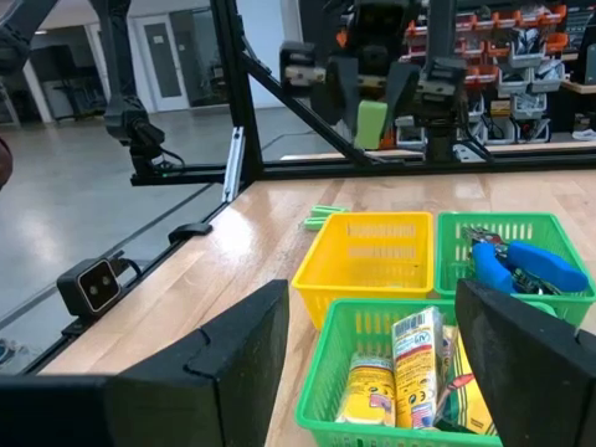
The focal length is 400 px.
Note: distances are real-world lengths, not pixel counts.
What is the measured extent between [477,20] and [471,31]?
0.057 metres

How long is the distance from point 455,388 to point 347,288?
4.60 inches

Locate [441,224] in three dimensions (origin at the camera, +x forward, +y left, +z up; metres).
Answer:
(0.418, -0.153, -0.001)

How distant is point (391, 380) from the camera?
25.3 centimetres

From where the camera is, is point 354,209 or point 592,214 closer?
point 592,214

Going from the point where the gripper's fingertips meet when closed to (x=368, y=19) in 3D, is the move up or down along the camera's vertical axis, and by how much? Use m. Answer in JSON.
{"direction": "up", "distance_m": 0.206}

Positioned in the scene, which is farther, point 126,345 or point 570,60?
point 570,60

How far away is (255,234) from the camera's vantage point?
584mm

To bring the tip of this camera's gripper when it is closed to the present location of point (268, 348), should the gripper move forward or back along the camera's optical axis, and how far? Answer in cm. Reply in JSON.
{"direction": "back", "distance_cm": 2.4}

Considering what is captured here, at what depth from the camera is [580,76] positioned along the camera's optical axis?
6.290ft

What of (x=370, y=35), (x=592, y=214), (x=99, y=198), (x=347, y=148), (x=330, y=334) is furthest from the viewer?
(x=99, y=198)

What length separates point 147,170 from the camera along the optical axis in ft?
2.958

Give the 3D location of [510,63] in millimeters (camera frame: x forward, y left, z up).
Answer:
(2036, -1126, 843)

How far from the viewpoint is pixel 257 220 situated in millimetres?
634

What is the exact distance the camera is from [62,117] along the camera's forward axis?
16.002 feet

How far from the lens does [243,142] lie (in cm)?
79.3

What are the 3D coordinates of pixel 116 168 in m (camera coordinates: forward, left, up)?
(4.514, 1.953, 0.597)

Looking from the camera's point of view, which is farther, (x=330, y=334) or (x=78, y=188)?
(x=78, y=188)

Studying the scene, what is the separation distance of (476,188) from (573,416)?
62.8 cm

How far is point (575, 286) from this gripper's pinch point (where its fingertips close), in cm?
24.1

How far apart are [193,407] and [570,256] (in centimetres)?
35.1

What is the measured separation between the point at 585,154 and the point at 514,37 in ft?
5.563

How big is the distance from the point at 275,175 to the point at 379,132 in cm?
47.6

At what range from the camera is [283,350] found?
0.321 ft

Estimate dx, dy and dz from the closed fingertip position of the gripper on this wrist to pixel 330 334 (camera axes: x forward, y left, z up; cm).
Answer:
(16.8, -0.4, -5.7)

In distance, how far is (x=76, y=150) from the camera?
5.247 metres

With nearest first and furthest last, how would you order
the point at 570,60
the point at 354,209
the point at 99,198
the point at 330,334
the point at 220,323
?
1. the point at 220,323
2. the point at 330,334
3. the point at 354,209
4. the point at 570,60
5. the point at 99,198
